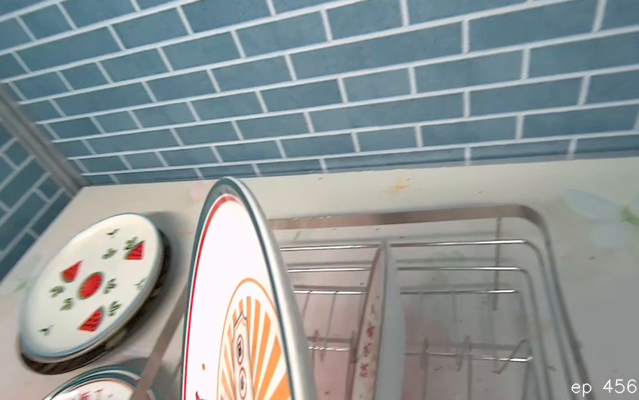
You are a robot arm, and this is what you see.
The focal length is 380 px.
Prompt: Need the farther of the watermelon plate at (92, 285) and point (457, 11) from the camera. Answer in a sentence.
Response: Between the watermelon plate at (92, 285) and point (457, 11), the object deeper in the scene is the watermelon plate at (92, 285).

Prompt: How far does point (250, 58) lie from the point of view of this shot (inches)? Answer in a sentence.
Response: Seen from the camera, point (250, 58) lies at a depth of 21.1 inches.

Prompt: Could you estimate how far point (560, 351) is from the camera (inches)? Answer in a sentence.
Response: From where the picture was taken, point (560, 351) is about 13.1 inches away.

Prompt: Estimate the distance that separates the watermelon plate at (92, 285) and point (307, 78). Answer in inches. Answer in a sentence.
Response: The segment joining the watermelon plate at (92, 285) and point (307, 78) has a length of 15.7 inches.

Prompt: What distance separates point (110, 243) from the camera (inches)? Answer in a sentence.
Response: Relative to the camera, point (110, 243) sits at a depth of 22.3 inches.

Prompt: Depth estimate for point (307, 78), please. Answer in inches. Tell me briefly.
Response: From the lens, point (307, 78) is about 21.0 inches away.

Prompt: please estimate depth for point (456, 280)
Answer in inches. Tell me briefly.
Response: Point (456, 280) appears at a camera distance of 16.2 inches.

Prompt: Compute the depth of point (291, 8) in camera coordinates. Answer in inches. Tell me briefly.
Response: The depth of point (291, 8) is 18.7 inches.

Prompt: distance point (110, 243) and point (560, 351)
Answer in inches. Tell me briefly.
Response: The 3D distance between point (110, 243) and point (560, 351) comes to 22.7 inches.

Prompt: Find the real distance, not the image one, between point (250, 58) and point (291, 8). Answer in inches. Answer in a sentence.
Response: A string stretched from point (250, 58) to point (291, 8) would measure 3.6 inches.

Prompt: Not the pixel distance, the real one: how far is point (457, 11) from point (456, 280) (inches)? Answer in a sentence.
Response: The actual distance between point (457, 11) and point (456, 280) is close to 10.8 inches.

